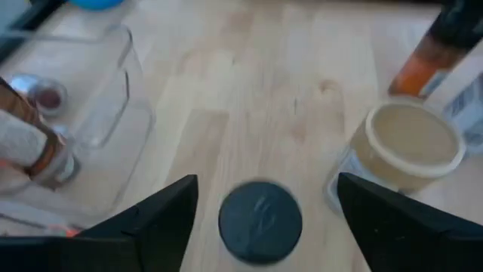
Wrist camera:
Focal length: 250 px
(1) By how much should the gripper move forward to bring its tips level with the black lid at pixel <260, 221> in cm?
Solution: 0.9
(2) How far must the end effector travel sideways and vertically to aim directly at the black lid at pixel <260, 221> in cm? Positive means right and up.
Solution: -0.1, -2.9
